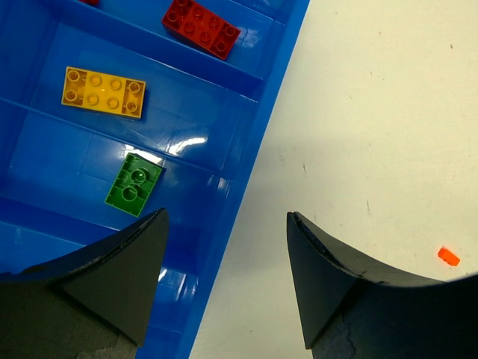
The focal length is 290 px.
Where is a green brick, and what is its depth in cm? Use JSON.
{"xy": [138, 176], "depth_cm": 25.6}
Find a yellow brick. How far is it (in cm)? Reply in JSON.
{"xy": [90, 90], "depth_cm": 24.2}
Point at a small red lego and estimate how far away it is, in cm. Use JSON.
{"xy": [188, 20], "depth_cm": 25.5}
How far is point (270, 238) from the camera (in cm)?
30.5
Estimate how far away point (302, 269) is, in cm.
11.5
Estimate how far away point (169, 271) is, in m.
0.284
